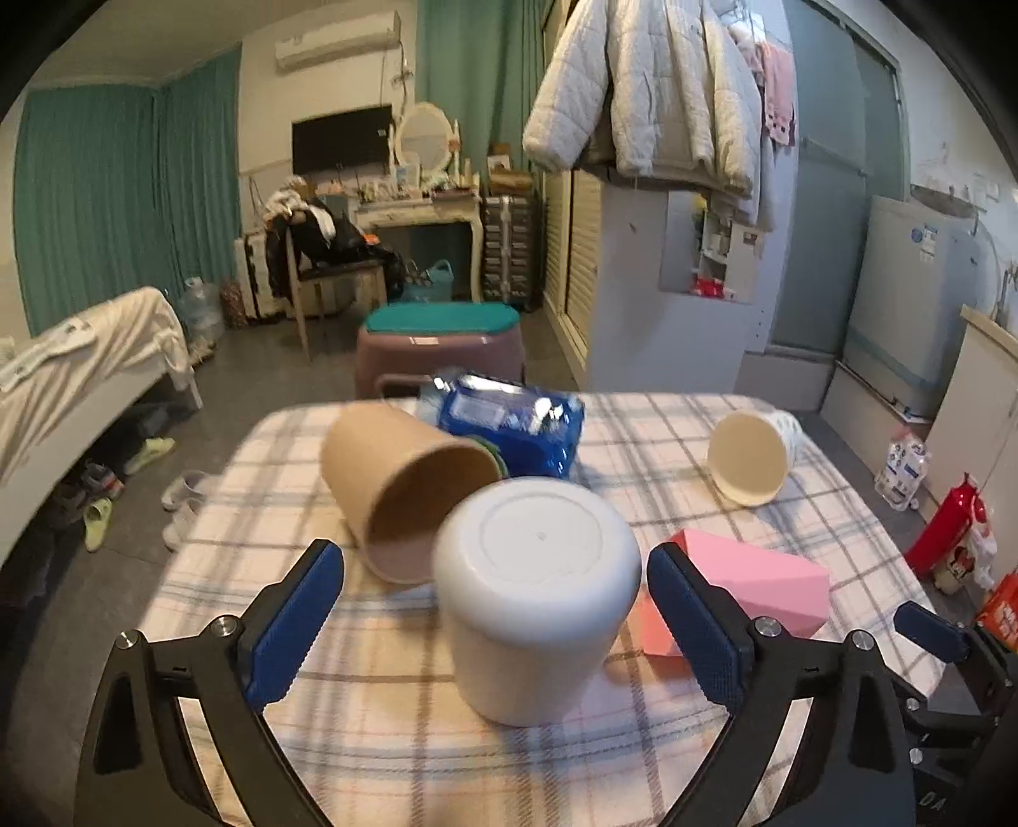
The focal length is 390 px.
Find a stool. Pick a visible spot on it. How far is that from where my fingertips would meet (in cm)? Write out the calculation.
Where the fingertips would meet: at (493, 537), depth ≈ 13.1 cm
Stool: at (439, 344), depth ≈ 66.9 cm
Forward = object depth - fingertip depth = 66.9 - 13.1 = 53.8 cm
Right of the fingertips ≈ -9.5 cm
Down from the fingertips ≈ -19.4 cm
Straight-line distance = sqrt(forward^2 + right^2 + down^2) = sqrt(53.8^2 + (-9.5)^2 + (-19.4)^2) = 58.0 cm
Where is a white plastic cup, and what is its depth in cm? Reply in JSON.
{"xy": [538, 598], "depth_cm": 9.9}
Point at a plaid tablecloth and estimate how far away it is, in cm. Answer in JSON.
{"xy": [395, 719], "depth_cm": 14.5}
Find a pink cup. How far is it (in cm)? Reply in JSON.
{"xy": [745, 589], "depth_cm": 13.9}
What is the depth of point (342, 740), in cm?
13.2
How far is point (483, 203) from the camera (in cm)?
193.7
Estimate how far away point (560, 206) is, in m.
1.68
